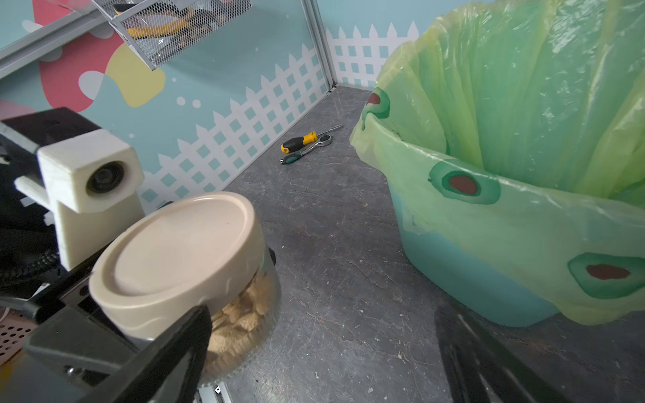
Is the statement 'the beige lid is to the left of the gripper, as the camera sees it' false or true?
True.

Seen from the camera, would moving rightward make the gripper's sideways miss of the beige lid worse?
Yes.

